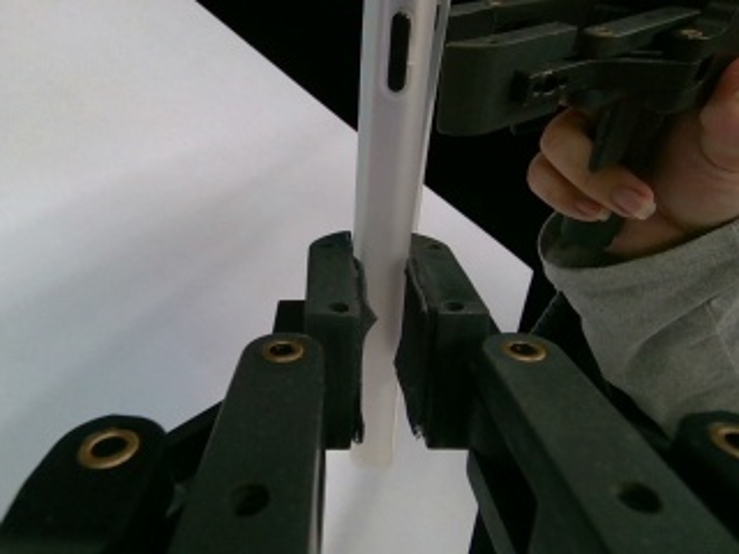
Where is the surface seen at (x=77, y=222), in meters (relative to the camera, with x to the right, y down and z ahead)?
(-0.156, -0.029, 0.258)

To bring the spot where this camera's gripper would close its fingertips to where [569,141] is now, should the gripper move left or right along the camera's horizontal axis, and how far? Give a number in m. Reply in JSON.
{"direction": "right", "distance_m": 0.074}

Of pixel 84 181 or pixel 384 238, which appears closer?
pixel 384 238

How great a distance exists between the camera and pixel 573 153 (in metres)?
0.200

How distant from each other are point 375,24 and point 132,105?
0.324m

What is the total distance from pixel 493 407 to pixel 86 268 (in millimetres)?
236

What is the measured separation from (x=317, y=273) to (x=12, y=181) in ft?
0.788

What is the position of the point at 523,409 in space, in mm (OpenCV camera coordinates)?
(19, 17, 63)

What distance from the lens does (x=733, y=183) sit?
20.0 cm

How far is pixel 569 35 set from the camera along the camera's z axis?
141 mm

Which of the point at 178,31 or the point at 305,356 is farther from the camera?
the point at 178,31

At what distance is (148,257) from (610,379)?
279mm

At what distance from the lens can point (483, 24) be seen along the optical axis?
0.161 metres

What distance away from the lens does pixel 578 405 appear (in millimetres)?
64

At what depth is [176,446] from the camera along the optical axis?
65 millimetres

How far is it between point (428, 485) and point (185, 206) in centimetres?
22.1

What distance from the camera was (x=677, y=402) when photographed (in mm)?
286

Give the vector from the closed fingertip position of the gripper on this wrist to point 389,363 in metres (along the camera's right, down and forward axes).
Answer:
(0.000, 0.018, 0.005)

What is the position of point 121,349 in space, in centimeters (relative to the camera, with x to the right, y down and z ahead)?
(-11.6, 3.4, 22.8)

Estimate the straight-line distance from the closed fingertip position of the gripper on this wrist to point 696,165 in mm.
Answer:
157

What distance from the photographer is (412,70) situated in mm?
84

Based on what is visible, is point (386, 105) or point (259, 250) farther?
point (259, 250)

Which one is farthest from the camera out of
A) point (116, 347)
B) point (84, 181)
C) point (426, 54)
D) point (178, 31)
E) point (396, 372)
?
point (178, 31)

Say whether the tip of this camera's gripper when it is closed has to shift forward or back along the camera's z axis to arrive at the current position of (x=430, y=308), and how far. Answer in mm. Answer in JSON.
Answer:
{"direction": "back", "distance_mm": 26}

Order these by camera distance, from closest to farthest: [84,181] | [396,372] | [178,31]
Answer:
[396,372] → [84,181] → [178,31]

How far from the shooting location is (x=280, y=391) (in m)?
0.065

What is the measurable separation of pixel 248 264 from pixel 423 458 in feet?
0.511
